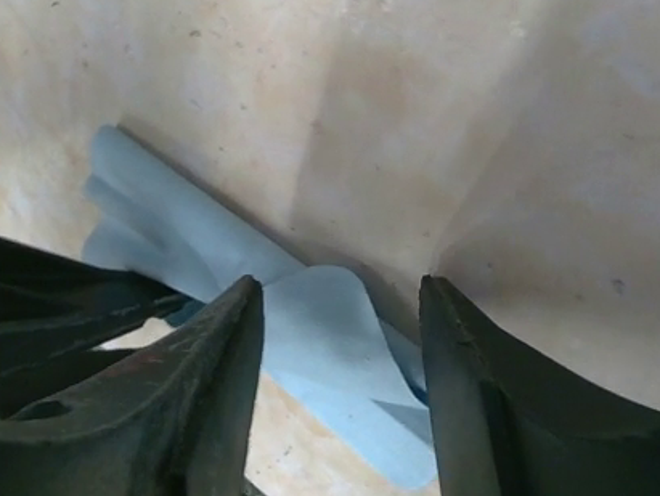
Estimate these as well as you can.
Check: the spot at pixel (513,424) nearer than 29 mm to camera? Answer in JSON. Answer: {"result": false}
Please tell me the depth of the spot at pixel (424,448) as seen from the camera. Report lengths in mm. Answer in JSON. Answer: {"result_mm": 175}
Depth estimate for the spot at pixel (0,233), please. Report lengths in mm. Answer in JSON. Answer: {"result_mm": 275}
